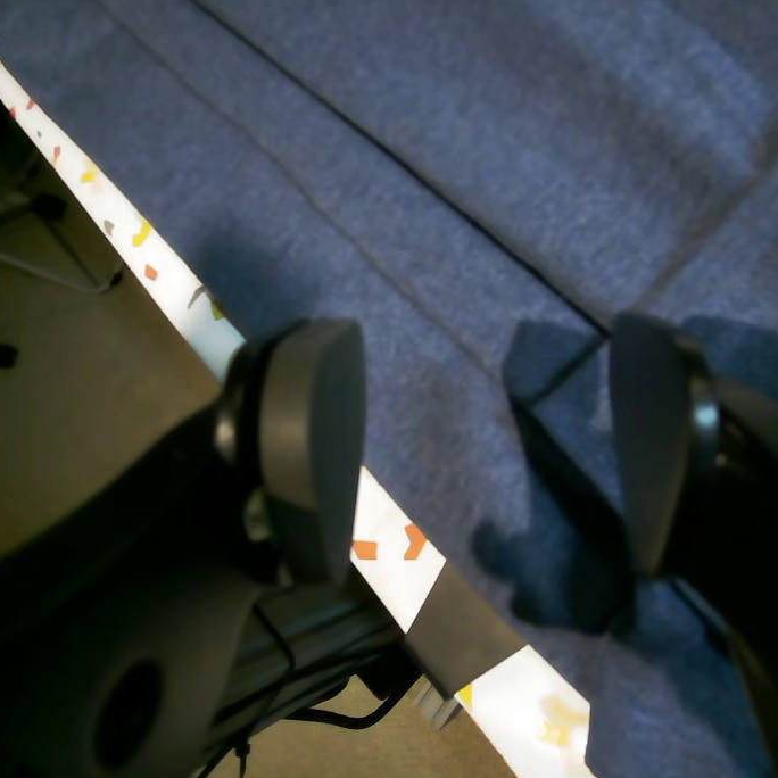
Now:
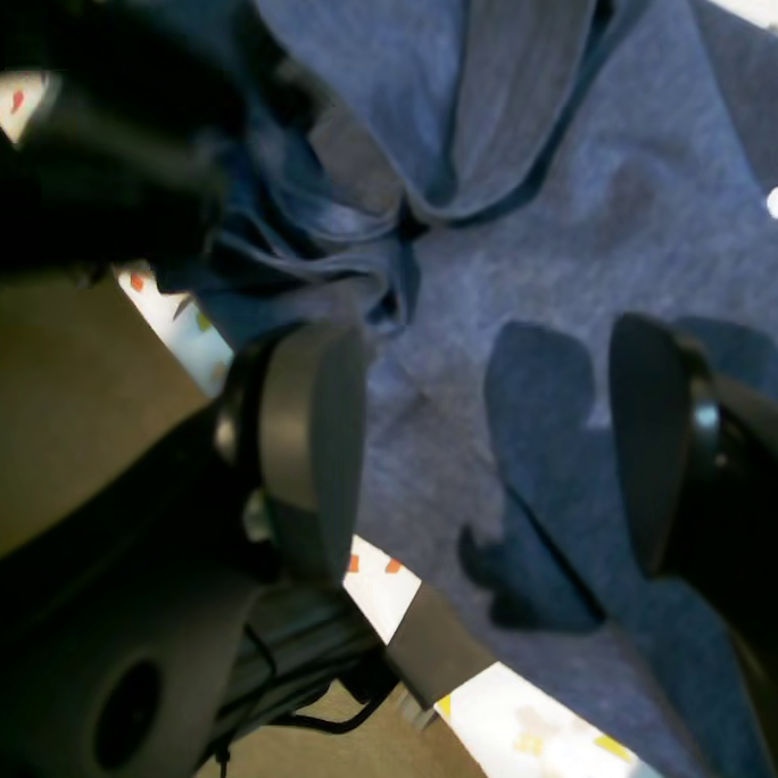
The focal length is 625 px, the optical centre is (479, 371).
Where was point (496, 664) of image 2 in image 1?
[522, 649]
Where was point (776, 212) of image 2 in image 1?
moved
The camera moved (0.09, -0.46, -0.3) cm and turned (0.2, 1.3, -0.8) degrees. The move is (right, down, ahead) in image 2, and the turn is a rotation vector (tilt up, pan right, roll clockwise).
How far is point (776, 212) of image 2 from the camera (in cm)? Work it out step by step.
Match in image 1: it moved, so can't triangulate
Estimated depth ≈ 17.7 cm
